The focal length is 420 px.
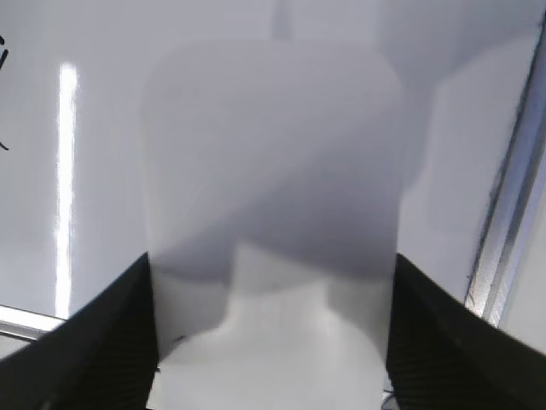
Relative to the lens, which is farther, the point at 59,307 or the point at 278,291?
the point at 59,307

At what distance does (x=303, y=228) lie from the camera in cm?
10.8

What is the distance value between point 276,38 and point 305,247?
0.414 feet

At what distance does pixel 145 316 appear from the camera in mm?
98

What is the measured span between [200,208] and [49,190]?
15.7cm

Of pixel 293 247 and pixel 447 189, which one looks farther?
pixel 447 189

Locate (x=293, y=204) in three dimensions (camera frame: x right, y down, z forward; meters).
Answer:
(0.005, 0.004, 0.107)

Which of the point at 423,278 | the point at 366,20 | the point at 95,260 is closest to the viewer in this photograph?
the point at 423,278

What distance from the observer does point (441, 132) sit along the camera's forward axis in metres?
0.203

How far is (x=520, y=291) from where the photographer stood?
22.0 centimetres

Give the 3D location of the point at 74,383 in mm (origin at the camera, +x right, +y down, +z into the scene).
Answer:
(-31, 29, 64)

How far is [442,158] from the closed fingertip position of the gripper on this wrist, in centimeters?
12.5

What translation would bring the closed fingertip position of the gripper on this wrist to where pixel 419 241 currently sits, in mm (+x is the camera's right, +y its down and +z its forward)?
(76, 1, 96)

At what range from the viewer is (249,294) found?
11.1 cm

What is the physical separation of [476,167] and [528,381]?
15.9cm

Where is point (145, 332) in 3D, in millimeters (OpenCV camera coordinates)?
(-30, 33, 98)

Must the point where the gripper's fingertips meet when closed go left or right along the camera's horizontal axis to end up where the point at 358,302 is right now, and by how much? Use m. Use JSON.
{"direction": "right", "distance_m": 0.024}

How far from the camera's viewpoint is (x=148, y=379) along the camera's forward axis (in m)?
0.101

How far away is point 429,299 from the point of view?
0.090 m

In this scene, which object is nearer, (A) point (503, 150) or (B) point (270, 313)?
(B) point (270, 313)

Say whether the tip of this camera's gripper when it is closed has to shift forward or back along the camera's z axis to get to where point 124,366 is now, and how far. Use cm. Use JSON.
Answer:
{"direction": "back", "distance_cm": 3.5}

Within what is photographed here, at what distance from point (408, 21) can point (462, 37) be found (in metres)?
0.026

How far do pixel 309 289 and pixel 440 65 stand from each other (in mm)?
137

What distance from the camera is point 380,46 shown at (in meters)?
0.196

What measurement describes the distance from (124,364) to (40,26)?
192 mm

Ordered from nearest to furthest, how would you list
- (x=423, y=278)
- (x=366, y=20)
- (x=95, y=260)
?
1. (x=423, y=278)
2. (x=366, y=20)
3. (x=95, y=260)

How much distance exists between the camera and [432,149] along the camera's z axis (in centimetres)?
20.5
